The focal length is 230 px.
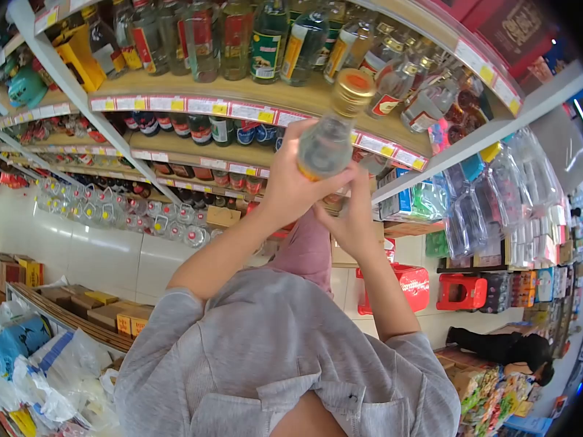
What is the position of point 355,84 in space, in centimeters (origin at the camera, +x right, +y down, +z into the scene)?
(4.9, -9.8, 13.9)

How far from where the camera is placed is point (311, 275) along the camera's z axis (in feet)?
2.30

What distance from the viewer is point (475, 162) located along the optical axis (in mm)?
385

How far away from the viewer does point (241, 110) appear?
40.4 cm

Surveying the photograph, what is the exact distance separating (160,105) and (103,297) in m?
1.52

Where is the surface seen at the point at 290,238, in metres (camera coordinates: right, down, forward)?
(-0.005, 0.080, 0.906)

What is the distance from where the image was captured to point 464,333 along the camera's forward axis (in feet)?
6.36

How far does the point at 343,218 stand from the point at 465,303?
2.17 meters

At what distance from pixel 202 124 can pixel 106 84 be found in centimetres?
30.8

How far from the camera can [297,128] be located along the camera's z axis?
10.10 inches

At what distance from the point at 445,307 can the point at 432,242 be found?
701mm

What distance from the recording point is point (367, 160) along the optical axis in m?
0.65

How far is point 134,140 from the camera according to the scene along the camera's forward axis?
61.3 cm

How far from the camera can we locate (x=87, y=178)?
107.6 centimetres

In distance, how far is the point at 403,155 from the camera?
1.531ft

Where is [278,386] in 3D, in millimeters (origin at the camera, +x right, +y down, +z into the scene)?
(-10, 168, 180)

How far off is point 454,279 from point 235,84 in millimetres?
2448
